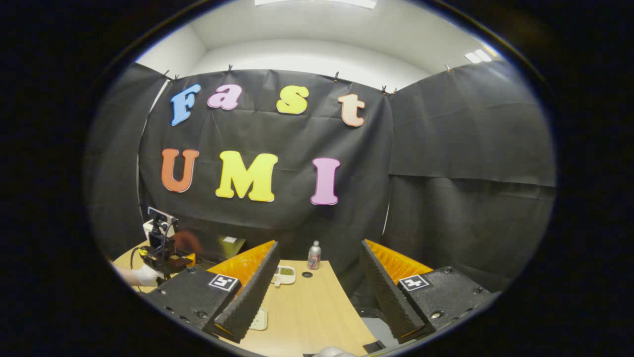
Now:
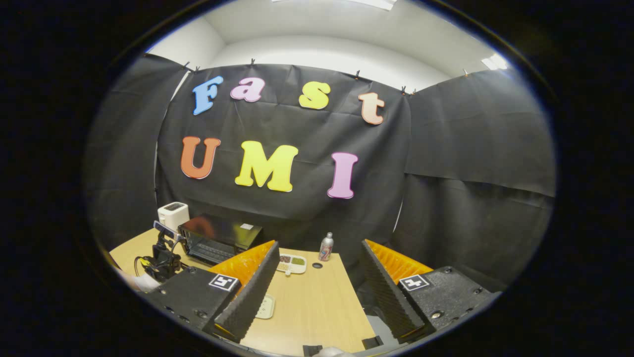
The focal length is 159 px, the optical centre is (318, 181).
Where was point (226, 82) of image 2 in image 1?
[203, 90]
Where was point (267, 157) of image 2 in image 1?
[247, 167]
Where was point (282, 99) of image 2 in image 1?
[260, 105]
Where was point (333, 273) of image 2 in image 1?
[324, 282]
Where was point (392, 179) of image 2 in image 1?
[377, 182]
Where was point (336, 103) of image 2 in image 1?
[315, 107]
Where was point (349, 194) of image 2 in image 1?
[334, 200]
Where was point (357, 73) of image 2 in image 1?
[336, 75]
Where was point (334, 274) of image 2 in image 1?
[325, 283]
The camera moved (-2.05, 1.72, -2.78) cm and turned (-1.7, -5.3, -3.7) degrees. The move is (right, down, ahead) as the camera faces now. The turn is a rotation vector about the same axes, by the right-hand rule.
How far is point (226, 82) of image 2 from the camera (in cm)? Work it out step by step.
In image 1: (203, 90)
Lens distortion: too large to triangulate
Depth ≈ 79.1 cm
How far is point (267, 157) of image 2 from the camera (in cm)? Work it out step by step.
In image 1: (247, 167)
Lens distortion: small
With the camera's turn undone = (247, 167) rotated by (1.7, 5.3, 3.7) degrees = (265, 159)
Parallax in x = 265 - 267 = -2 px, too small to triangulate
Depth ≈ 87.6 cm
